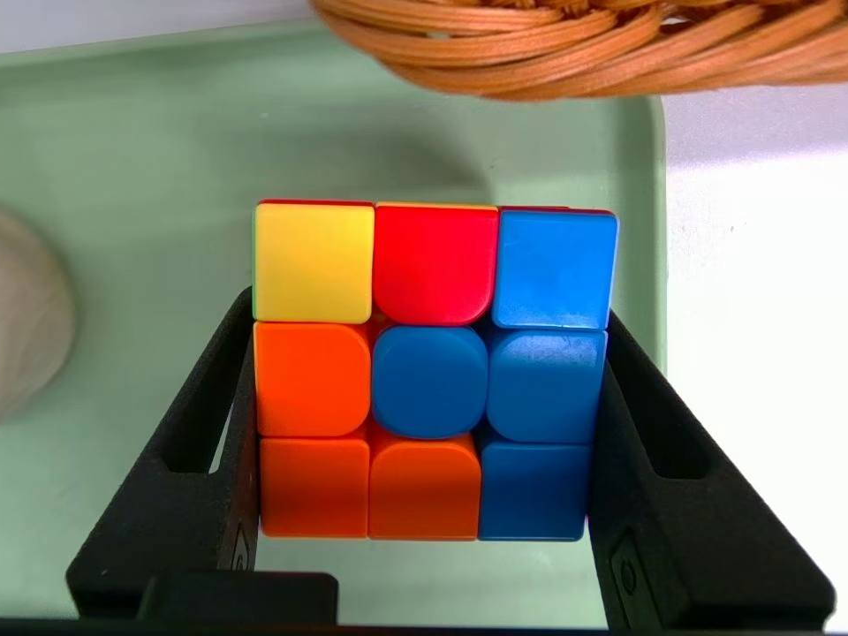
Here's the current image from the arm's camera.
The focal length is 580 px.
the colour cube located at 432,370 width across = 0.06 m.
